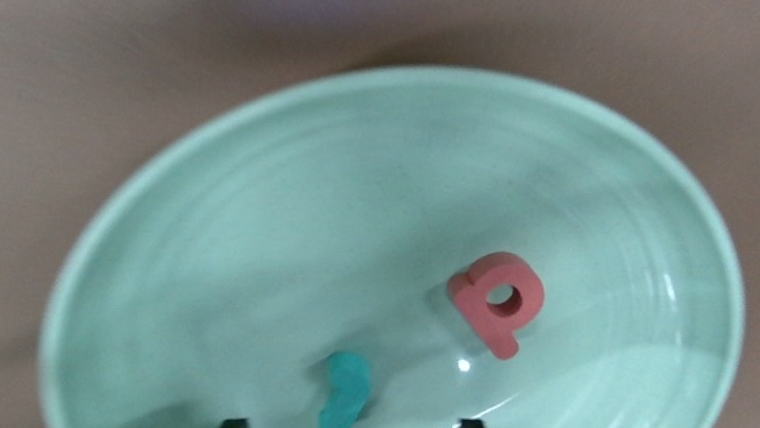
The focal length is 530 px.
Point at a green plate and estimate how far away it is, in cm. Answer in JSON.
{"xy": [151, 224], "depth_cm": 12.7}
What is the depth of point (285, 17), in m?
0.125
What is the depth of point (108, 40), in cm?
12.3
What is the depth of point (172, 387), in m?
0.160
